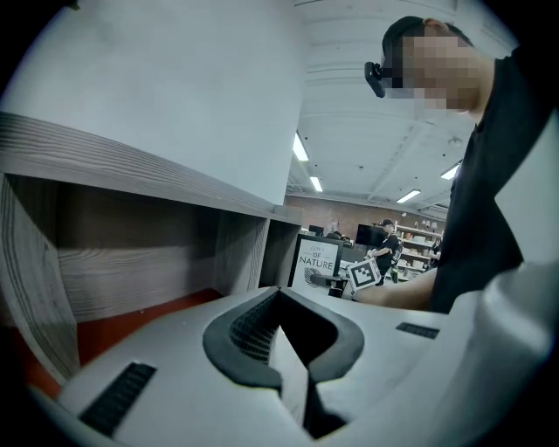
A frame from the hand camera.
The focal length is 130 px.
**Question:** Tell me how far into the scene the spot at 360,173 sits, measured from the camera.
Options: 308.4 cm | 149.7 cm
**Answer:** 308.4 cm

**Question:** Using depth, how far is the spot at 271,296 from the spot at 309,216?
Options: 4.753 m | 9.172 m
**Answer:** 4.753 m

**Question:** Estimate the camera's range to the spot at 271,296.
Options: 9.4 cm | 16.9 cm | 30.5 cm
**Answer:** 9.4 cm

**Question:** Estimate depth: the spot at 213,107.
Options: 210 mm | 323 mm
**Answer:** 210 mm

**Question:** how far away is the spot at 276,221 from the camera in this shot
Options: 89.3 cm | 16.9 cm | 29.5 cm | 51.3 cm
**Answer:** 51.3 cm

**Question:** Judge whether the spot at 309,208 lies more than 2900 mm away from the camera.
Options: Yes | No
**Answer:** Yes

